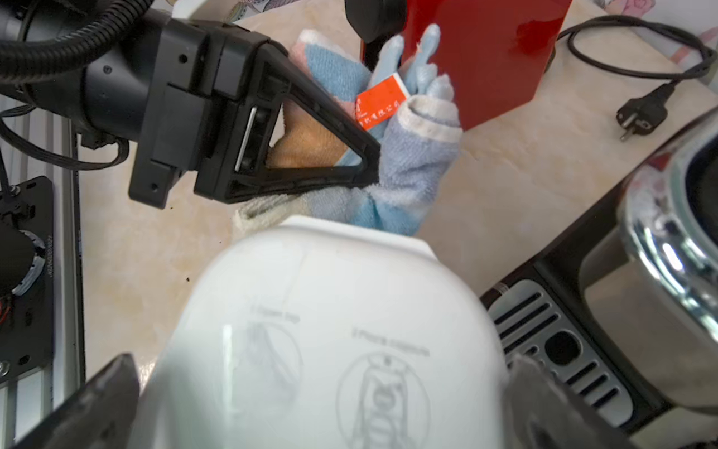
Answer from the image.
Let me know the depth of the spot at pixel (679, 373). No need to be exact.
Looks like 17 cm.
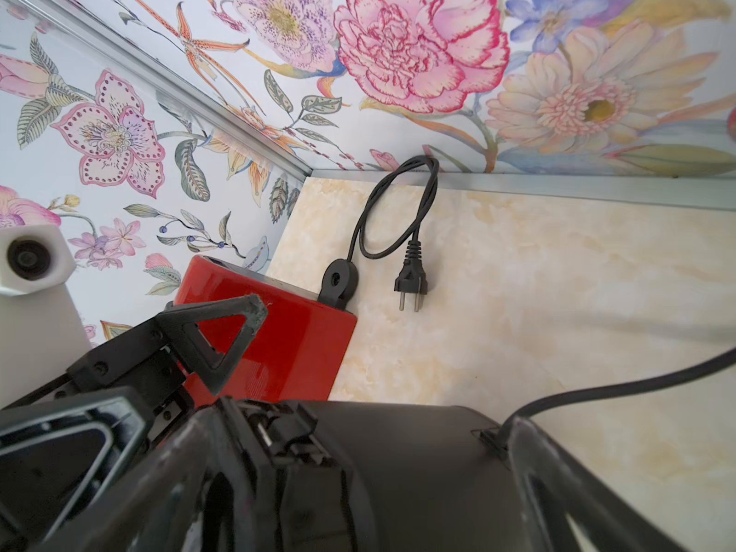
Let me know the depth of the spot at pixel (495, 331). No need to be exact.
Looks like 28 cm.
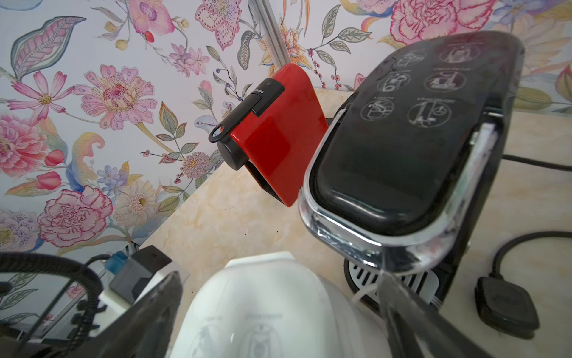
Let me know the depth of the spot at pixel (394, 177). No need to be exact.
Looks like 11 cm.
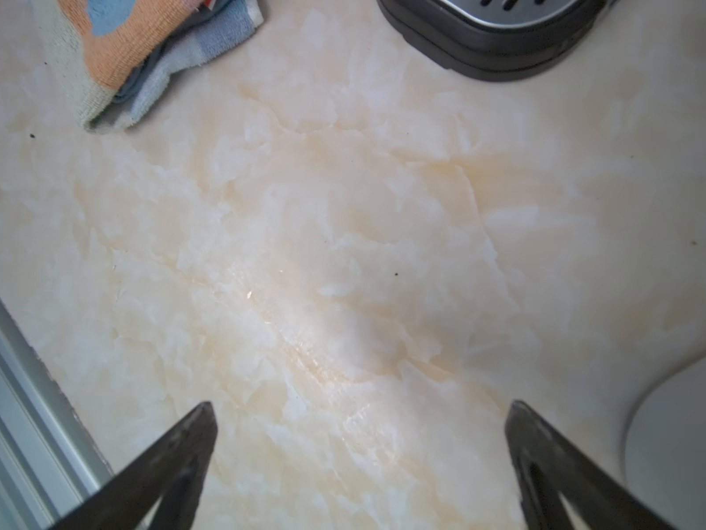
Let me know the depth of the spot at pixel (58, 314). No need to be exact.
Looks like 21 cm.
